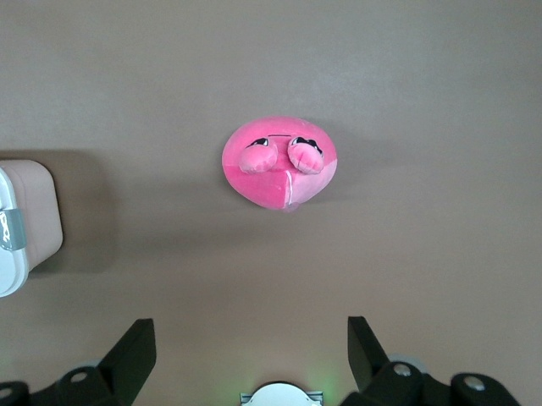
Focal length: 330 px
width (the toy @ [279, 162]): 17.2cm
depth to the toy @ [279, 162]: 46.3cm
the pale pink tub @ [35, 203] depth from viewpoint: 55.6cm
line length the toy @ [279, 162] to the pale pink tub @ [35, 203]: 43.0cm
